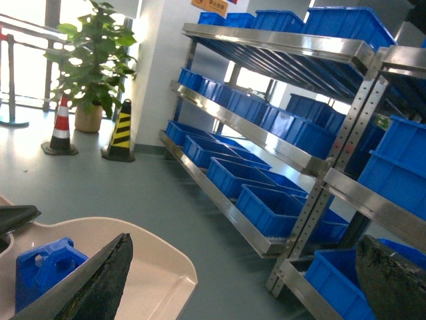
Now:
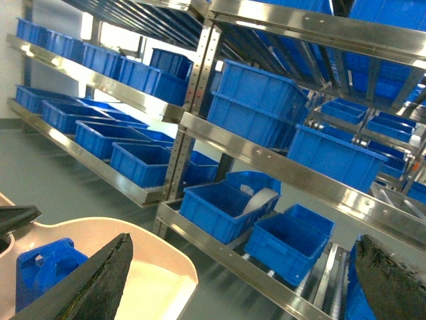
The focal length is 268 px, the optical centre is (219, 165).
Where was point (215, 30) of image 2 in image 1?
[379, 82]
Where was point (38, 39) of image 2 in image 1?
[193, 84]
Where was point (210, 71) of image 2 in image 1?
[367, 125]
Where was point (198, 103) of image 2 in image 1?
[346, 158]
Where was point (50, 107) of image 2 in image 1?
[191, 141]
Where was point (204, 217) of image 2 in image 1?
[336, 292]
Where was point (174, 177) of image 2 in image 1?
[302, 232]
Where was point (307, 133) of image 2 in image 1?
out of view
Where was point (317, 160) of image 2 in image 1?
out of view
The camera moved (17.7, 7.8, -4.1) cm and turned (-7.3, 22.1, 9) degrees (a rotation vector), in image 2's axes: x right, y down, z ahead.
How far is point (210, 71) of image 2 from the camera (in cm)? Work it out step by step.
In image 1: (367, 125)
Lens distortion: small
With the camera's turn undone = (367, 125) rotated by (7.3, -22.1, -9) degrees = (244, 83)
Shift in x = 244 - 210 = 34 px
Pixels from centre = 244 - 219 = 25 px
Depth = (focal length * move right - pixels from centre * move ahead) / shift = (268 * 17.7 - 25 * (-4.1)) / 34 = (4743.6 - (-102.5)) / 34 = 4846.1 / 34 = 142.5 cm
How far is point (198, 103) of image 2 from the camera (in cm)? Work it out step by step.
In image 1: (346, 158)
Lens distortion: small
With the camera's turn undone = (346, 158) rotated by (7.3, -22.1, -9) degrees = (230, 115)
Shift in x = 230 - 198 = 32 px
Pixels from centre = 230 - 219 = 11 px
Depth = (focal length * move right - pixels from centre * move ahead) / shift = (268 * 17.7 - 11 * (-4.1)) / 32 = (4743.6 - (-45.1)) / 32 = 4788.7 / 32 = 149.6 cm
